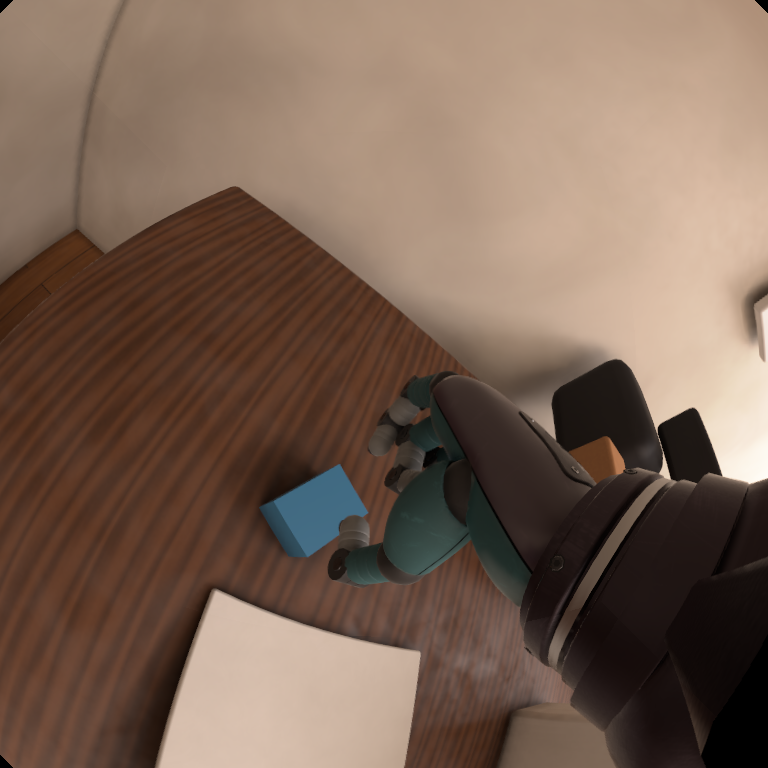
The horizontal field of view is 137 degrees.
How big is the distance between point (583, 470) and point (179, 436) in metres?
0.27

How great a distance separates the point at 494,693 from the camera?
27.1 cm

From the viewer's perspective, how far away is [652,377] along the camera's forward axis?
72.4 cm

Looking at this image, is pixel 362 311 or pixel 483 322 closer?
pixel 362 311

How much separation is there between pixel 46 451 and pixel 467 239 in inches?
29.91

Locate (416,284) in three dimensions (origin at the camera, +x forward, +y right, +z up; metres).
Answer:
(0.755, 0.079, 0.242)

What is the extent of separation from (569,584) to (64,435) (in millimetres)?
307

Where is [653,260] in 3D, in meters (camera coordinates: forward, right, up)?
(0.518, 0.620, 0.284)

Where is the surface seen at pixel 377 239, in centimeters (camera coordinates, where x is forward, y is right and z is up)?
(69.4, -1.5, 33.5)

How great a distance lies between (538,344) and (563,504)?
809 millimetres

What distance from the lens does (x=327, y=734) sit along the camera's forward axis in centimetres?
14.5

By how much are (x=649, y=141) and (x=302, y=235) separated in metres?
0.71

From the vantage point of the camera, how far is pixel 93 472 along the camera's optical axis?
0.17 meters

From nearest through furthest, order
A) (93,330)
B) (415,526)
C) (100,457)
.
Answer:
(415,526), (100,457), (93,330)

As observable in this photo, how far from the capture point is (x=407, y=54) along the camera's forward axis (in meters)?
0.38

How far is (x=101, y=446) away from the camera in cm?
17.9

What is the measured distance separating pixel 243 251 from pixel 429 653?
1.727 feet

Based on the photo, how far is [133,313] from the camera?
0.24 metres

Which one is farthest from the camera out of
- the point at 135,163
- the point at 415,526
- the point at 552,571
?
the point at 135,163

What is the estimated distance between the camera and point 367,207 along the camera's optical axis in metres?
0.64

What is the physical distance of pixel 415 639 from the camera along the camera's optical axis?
0.26 metres

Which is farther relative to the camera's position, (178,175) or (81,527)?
(178,175)

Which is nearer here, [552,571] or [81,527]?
[552,571]
